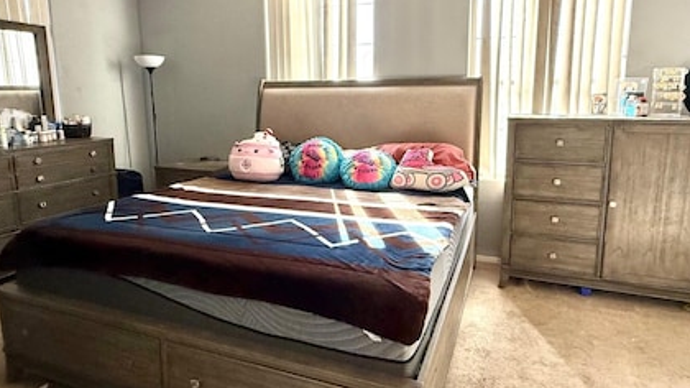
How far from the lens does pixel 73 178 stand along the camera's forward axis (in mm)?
3478

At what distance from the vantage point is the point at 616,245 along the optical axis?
2686mm

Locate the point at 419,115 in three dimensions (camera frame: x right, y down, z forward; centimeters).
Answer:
(59, -62, 328)

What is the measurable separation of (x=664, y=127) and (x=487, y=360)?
5.69 ft

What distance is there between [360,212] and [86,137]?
2883mm

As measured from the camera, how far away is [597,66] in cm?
291

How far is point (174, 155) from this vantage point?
4.62 m

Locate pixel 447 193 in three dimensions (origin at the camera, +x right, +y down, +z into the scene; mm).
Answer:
(621, -14, 2536)

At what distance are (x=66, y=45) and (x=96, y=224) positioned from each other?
2806mm

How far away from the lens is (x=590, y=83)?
2942 millimetres

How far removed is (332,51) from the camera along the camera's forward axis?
367 centimetres

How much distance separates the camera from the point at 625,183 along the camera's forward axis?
2597 millimetres

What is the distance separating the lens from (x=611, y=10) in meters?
2.80

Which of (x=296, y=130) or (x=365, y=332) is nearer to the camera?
(x=365, y=332)

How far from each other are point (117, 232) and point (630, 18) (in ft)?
11.0

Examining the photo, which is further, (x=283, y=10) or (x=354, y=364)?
(x=283, y=10)

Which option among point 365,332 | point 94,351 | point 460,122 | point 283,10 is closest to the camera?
point 365,332

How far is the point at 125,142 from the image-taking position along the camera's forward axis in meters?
4.49

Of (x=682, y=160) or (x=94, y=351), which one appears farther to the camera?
(x=682, y=160)

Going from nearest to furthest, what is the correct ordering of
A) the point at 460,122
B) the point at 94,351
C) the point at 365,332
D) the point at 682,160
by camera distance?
the point at 365,332 → the point at 94,351 → the point at 682,160 → the point at 460,122

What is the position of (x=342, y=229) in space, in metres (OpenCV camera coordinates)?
(-0.01, 0.14, 1.85)

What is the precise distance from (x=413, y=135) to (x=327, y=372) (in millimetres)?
2217

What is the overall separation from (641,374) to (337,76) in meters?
2.92
